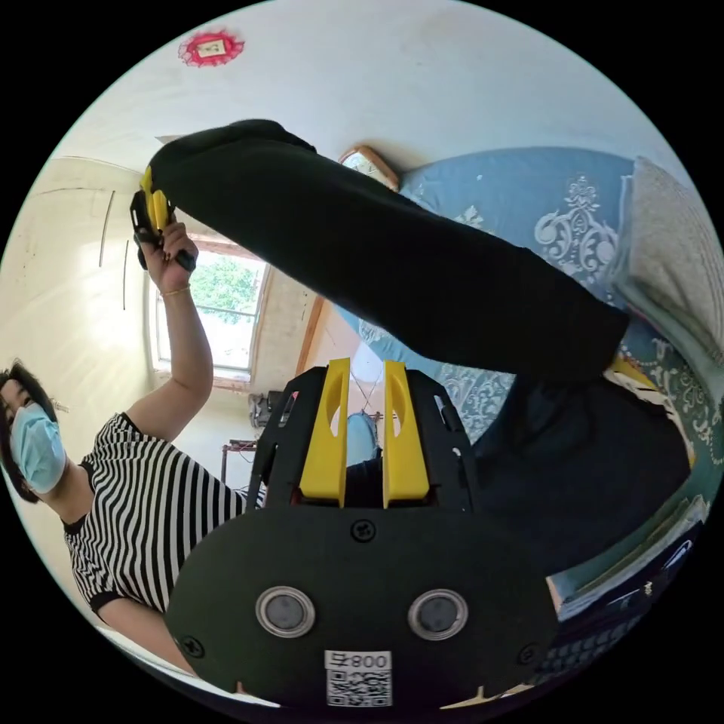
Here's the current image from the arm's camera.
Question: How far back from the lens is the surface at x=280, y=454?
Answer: 6.8 cm.

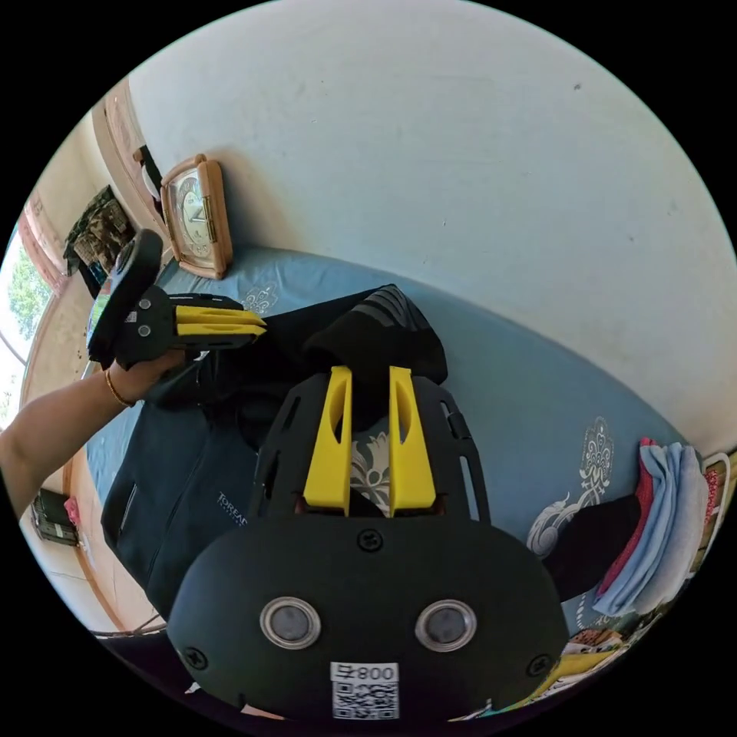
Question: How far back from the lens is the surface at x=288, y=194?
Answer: 29.0 cm.

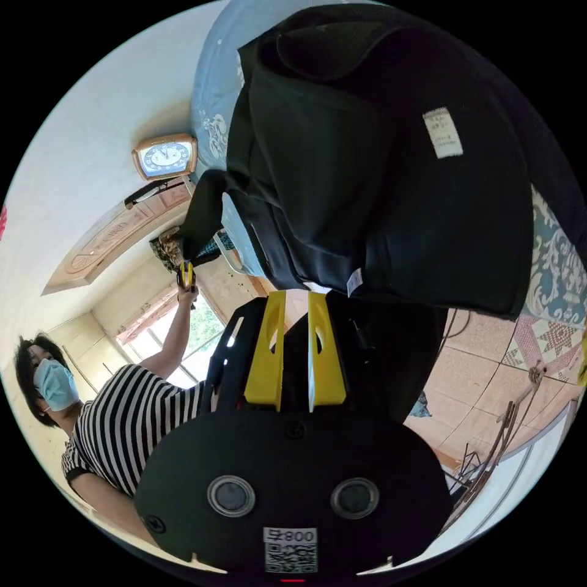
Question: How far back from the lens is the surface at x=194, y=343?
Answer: 235.4 cm.

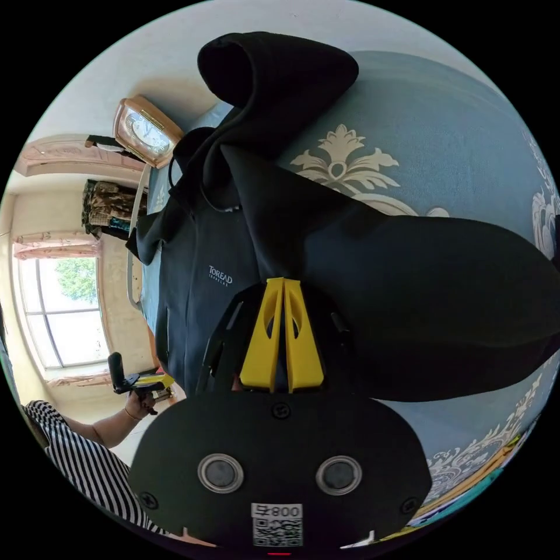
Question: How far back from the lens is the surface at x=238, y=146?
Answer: 13.4 cm.

